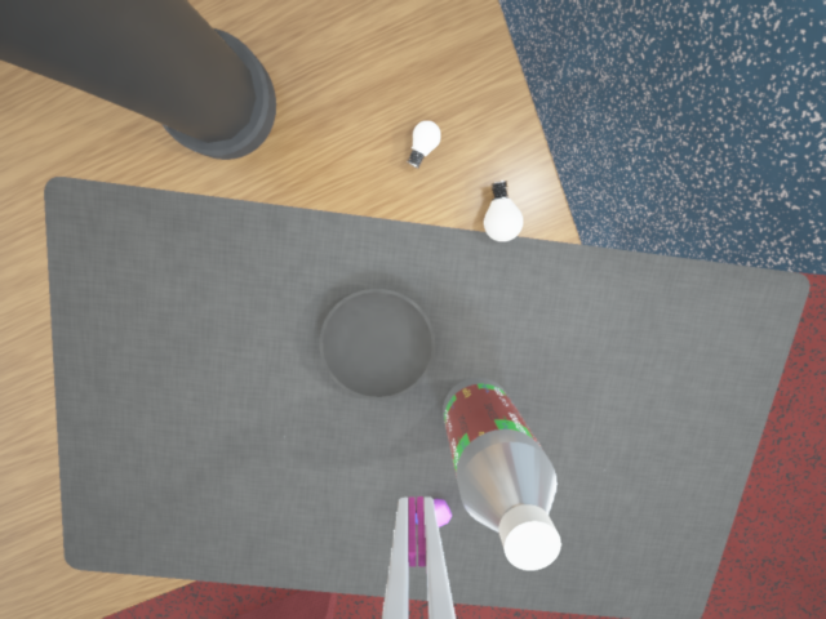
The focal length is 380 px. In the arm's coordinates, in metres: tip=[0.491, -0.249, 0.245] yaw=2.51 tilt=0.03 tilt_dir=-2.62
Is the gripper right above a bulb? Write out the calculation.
Bulb: at (502, 214)
Going straight down, the gripper lands at: (409, 339)
Error right in the picture ≈ 0.076 m
Error up in the picture ≈ 0.106 m
Picture right, in the arm's axes = (cos(yaw), sin(yaw)) = (cos(2.51), sin(2.51)) = (-0.807, 0.590)
Picture up, in the arm's axes = (-sin(yaw), cos(yaw)) = (-0.590, -0.807)
Move = error right × picture right + error up × picture up = 0.076 × (-0.807, 0.590) + 0.106 × (-0.590, -0.807) = (-0.124, -0.041) m
New position = tip + move = (0.491, -0.249) + (-0.124, -0.041) = (0.367, -0.290) m
Distance to move = √((-0.124)² + (-0.041)²) = 0.131 m
Lined up (within 0.02 m)? 0.131 ≥ 0.02, so no
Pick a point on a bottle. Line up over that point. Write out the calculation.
Bottle: at (502, 471)
Going straight down, the gripper lands at: (409, 339)
Error right in the picture ≈ 0.054 m
Error up in the picture ≈ -0.051 m
Picture right, in the arm's axes = (cos(yaw), sin(yaw)) = (cos(2.51), sin(2.51)) = (-0.807, 0.590)
Picture up, in the arm's axes = (-sin(yaw), cos(yaw)) = (-0.590, -0.807)
Move = error right × picture right + error up × picture up = 0.054 × (-0.807, 0.590) + (-0.051) × (-0.590, -0.807) = (-0.013, 0.073) m
New position = tip + move = (0.491, -0.249) + (-0.013, 0.073) = (0.478, -0.176) m
Distance to move = √((-0.013)² + 0.073²) = 0.074 m
Lined up to begin with (within 0.02 m)? 0.074 ≥ 0.02, so no
